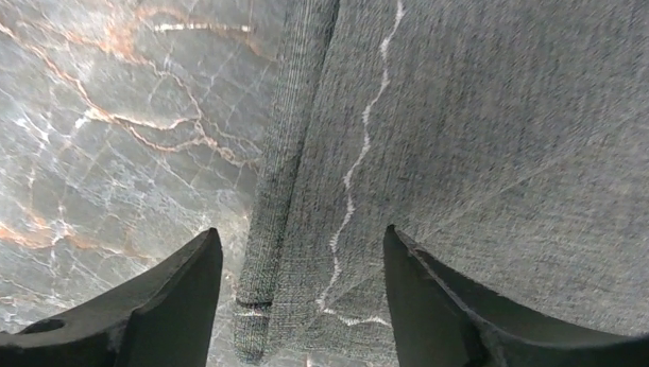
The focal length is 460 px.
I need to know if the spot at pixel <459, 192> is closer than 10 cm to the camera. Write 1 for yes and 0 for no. 0
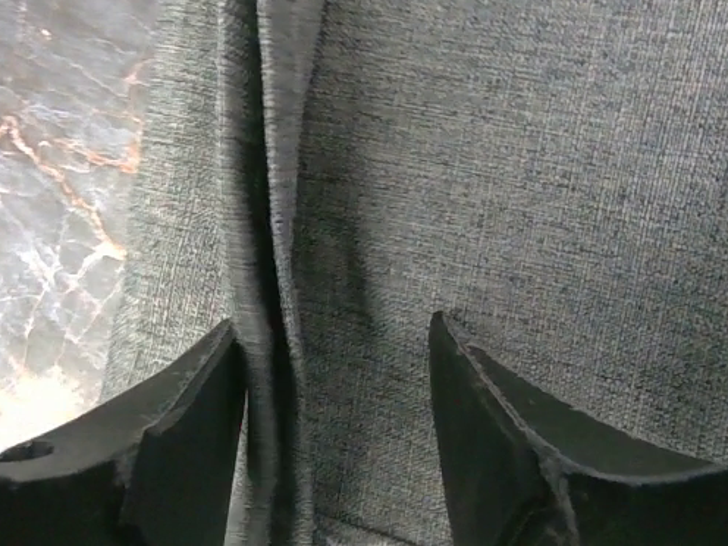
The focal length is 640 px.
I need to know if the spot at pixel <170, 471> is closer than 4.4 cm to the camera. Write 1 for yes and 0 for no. 0
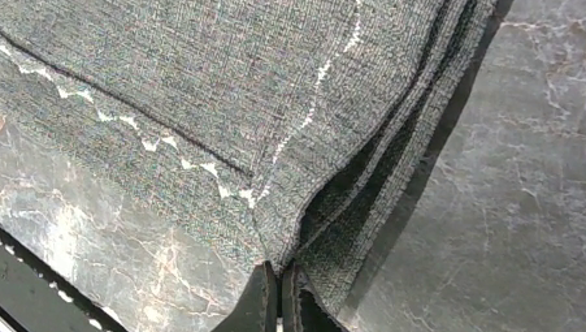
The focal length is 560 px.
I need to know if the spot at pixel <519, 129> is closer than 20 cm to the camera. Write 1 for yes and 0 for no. 1
